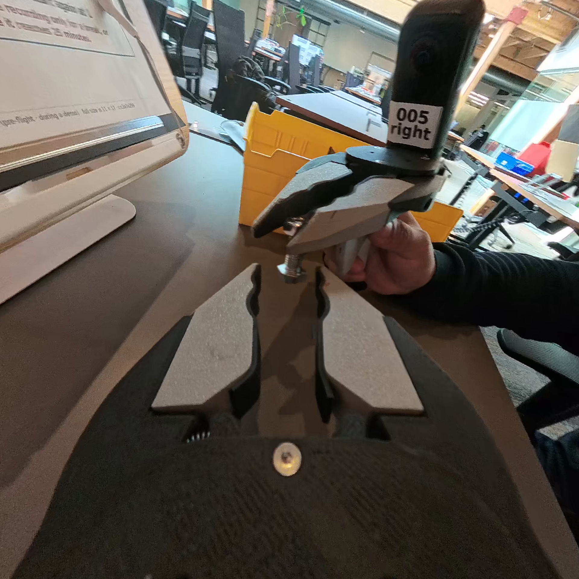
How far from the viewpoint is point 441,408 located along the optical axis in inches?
2.47

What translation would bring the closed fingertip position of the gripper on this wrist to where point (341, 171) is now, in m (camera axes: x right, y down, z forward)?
(0.038, -0.070, 0.022)

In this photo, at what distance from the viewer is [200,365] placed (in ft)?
0.24

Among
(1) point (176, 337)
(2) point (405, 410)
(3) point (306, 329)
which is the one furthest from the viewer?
(3) point (306, 329)

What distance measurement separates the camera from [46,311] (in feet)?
0.55

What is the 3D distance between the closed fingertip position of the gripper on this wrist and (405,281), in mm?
142

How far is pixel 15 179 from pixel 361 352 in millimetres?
171

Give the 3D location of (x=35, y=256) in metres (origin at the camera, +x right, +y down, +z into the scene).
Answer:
(-0.201, -0.026, 0.192)

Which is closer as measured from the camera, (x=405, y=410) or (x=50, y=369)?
(x=405, y=410)

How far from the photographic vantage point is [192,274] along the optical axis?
0.764 ft

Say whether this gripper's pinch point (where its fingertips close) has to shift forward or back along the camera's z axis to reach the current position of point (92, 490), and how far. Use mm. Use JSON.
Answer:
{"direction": "back", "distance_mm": 104}

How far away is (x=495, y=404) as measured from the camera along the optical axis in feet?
0.77

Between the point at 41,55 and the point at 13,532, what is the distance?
0.758 feet

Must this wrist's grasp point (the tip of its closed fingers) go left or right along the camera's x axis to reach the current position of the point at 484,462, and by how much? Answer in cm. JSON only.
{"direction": "right", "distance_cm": 4.3}

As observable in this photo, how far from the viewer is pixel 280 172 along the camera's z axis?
0.26m

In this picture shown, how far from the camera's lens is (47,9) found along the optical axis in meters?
0.14

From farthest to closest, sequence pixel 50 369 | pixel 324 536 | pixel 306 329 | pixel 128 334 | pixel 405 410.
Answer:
pixel 306 329 > pixel 128 334 > pixel 50 369 > pixel 405 410 > pixel 324 536

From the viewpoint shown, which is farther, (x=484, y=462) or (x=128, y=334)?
(x=128, y=334)

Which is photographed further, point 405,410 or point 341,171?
point 341,171

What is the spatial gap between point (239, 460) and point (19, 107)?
0.19 m

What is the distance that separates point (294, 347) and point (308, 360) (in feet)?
0.05

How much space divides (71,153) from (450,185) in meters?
5.80

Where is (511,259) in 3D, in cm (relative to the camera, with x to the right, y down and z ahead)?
(27.4, -3.7, 29.9)

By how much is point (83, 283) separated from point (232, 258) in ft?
0.42

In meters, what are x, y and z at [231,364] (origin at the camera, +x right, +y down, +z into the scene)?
(-0.018, 0.023, 0.075)

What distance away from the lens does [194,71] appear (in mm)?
3133

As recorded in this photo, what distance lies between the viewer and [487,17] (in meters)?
4.77
